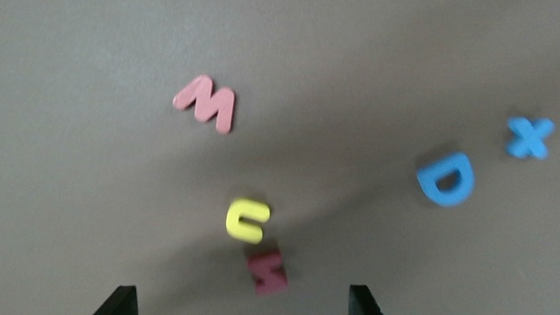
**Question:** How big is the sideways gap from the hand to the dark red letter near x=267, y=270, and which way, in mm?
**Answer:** 10mm right.

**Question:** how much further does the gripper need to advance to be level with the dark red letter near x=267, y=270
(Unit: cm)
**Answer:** Approximately 5.7cm.

